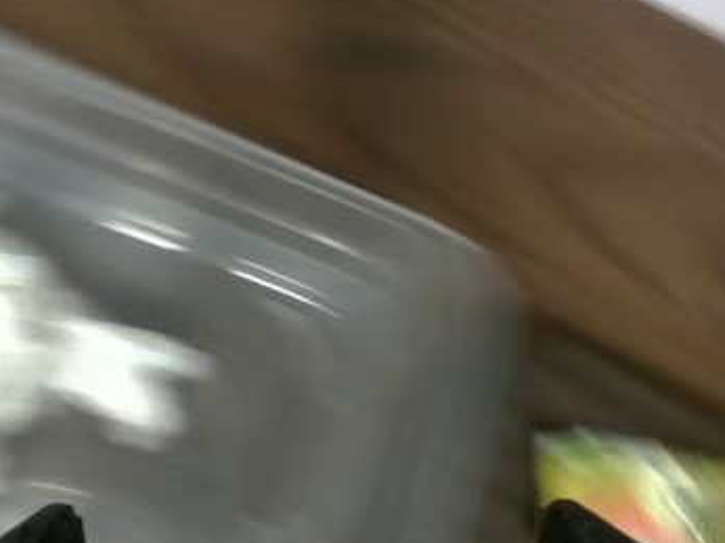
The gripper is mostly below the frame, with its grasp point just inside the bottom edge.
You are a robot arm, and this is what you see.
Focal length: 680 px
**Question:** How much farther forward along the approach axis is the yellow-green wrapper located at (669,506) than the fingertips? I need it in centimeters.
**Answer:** 14.3

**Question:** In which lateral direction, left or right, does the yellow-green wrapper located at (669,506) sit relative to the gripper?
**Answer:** right

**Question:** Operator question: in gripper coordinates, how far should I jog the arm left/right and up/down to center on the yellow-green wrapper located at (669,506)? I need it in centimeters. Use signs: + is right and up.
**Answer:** (15.1, -12.8)

